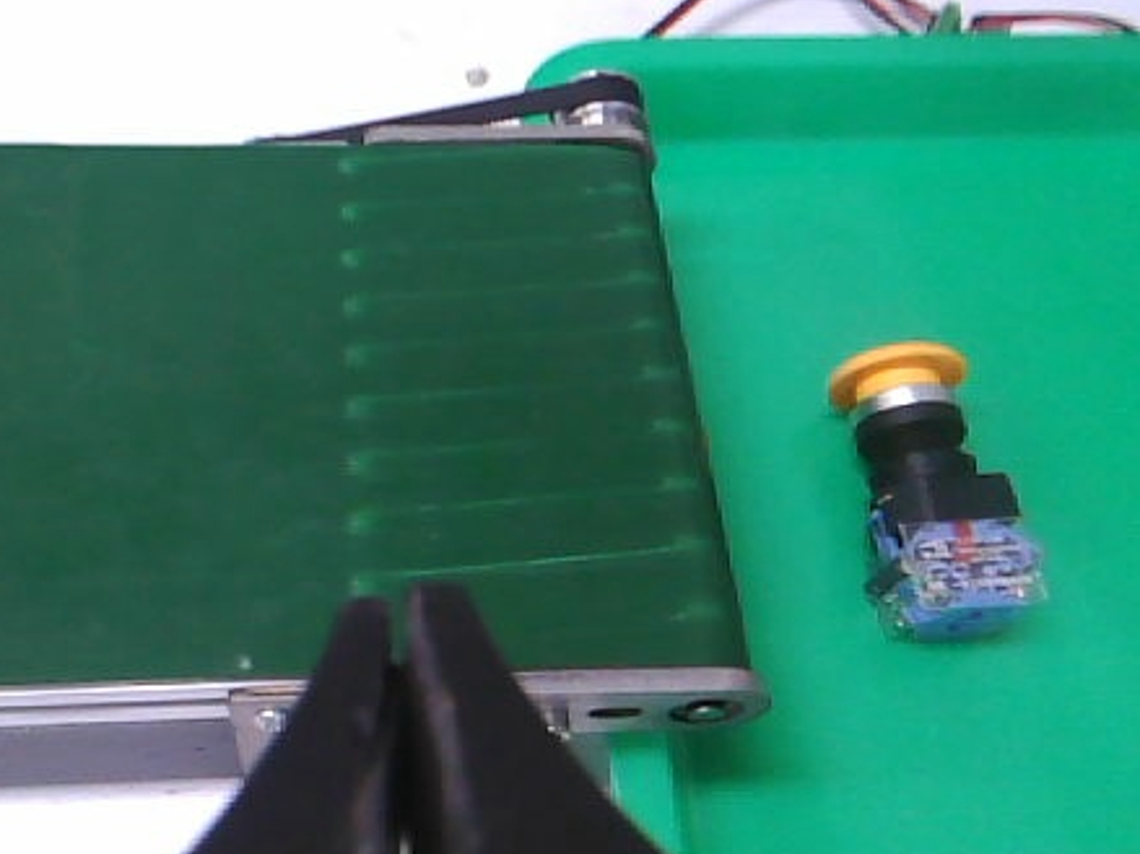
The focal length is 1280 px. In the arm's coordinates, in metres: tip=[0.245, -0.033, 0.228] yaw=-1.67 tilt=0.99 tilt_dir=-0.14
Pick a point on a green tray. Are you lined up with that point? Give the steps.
Green tray: at (985, 816)
Spot straight below the gripper: below the image
Offset right in the image ≈ 0.152 m
Offset up in the image ≈ 0.049 m
Image right, in the arm's axes = (cos(yaw), sin(yaw)) = (cos(-1.67), sin(-1.67)) = (-0.099, -0.995)
Image up, in the arm's axes = (-sin(yaw), cos(yaw)) = (0.995, -0.099)
Move = offset right × image right + offset up × image up = 0.152 × (-0.099, -0.995) + 0.049 × (0.995, -0.099) = (0.034, -0.156) m
Goal = tip + move = (0.245, -0.033) + (0.034, -0.156) = (0.279, -0.189) m
Length of the move = √(0.034² + (-0.156)²) = 0.160 m
Lined up (within 0.02 m)? 0.160 ≥ 0.02, so no
